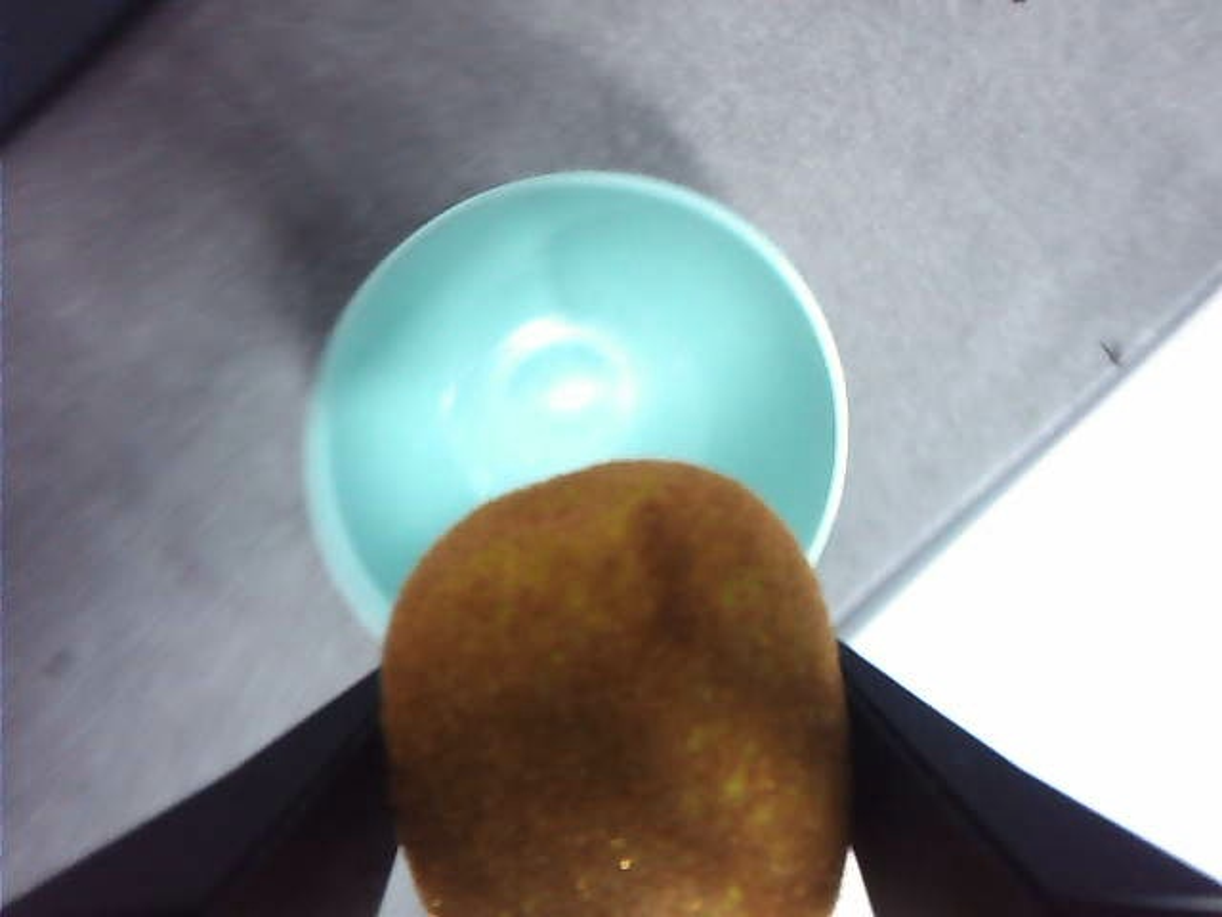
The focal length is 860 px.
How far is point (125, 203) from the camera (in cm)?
22.5
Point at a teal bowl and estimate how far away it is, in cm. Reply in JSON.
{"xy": [575, 319], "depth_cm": 24.3}
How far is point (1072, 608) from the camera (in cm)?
29.0
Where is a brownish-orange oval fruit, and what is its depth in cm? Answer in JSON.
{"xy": [617, 725], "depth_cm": 8.8}
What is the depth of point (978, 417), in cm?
27.2
